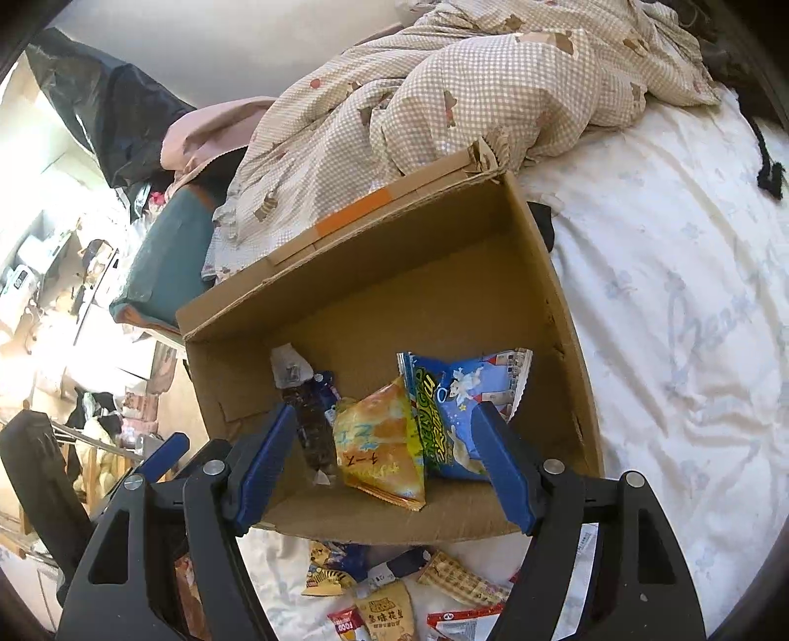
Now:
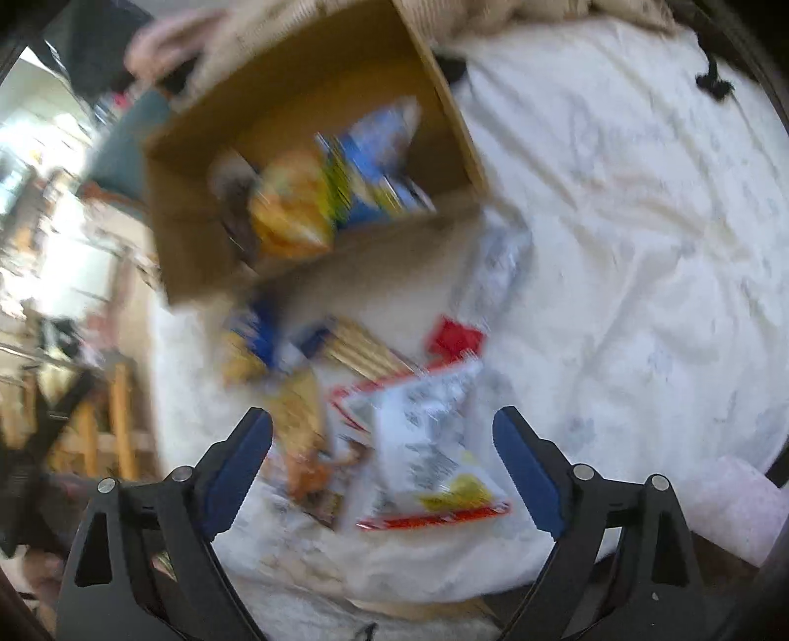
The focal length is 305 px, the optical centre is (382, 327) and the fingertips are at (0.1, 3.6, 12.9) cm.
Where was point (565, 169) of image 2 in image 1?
[661, 384]
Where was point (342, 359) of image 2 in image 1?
[439, 586]
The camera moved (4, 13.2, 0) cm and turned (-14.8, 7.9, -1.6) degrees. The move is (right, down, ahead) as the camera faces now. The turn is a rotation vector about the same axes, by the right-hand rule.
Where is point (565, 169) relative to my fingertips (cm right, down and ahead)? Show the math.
Match in image 1: (661, 384)
Lens distortion: too large to triangulate
Depth ≈ 18.7 cm
Right of the camera ≈ 14.7 cm
Down from the camera ≈ -12.7 cm
Offset = (right, down, depth) − fingertips = (14.7, -12.7, 18.7) − (0.1, 3.6, 12.9) = (14.6, -16.3, 5.8) cm
Between the fingers? no
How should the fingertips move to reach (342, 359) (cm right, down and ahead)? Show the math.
Match in image 1: (439, 586)
Lens distortion: too large to triangulate
Depth ≈ 22.8 cm
Right of the camera = (x − centre x) × depth / focal length = (342 − 382) × 22.8 / 305 = -3.0 cm
Down from the camera = (y − centre y) × depth / focal length = (359 − 327) × 22.8 / 305 = 2.4 cm
Offset = (right, down, depth) − fingertips = (-3.0, 2.4, 22.8) − (0.1, 3.6, 12.9) = (-3.1, -1.2, 9.9) cm
Between the fingers? no
